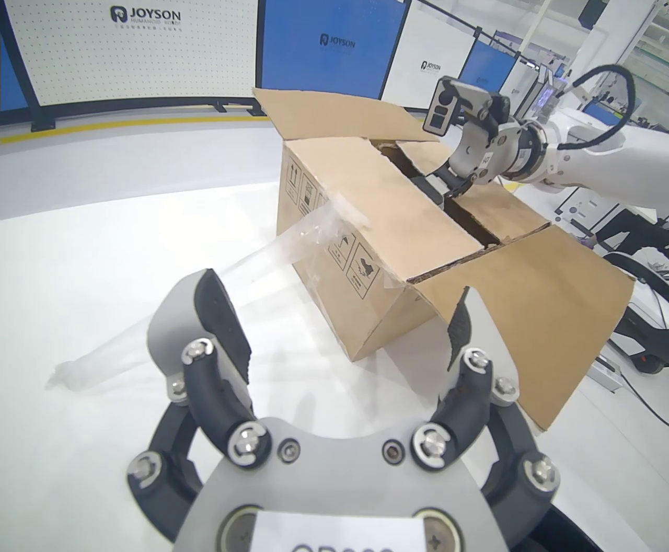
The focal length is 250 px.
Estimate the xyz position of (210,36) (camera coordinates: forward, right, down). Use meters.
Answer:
(1.666, -0.938, -1.726)

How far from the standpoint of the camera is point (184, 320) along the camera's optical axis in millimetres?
84

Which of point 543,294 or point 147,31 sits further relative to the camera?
point 147,31

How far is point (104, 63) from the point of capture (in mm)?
1432

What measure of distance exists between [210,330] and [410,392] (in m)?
0.286

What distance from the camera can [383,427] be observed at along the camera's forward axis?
278 millimetres

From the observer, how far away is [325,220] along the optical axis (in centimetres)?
23.7

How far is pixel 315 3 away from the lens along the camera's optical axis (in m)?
1.893

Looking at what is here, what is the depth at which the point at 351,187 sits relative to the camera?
262 mm

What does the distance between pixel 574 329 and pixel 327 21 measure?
294.3 centimetres

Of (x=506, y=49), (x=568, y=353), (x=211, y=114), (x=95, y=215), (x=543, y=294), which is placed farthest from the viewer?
(x=506, y=49)

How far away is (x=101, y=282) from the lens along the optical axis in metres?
0.300

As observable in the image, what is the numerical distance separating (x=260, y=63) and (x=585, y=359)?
2741mm

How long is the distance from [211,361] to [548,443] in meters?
1.393

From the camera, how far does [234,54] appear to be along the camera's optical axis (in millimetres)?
1831

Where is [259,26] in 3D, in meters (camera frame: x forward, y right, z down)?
(1.802, -0.628, -1.935)

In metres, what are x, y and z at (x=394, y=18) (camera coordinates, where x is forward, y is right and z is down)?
(2.322, 0.540, -2.582)

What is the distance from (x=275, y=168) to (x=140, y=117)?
1098mm

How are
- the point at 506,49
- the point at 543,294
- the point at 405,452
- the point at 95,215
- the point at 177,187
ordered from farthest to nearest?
the point at 506,49
the point at 177,187
the point at 95,215
the point at 543,294
the point at 405,452

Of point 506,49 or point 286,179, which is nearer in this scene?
point 286,179

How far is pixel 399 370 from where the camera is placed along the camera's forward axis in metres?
0.323

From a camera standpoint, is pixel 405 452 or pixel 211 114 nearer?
pixel 405 452

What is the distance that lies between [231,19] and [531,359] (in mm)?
2592
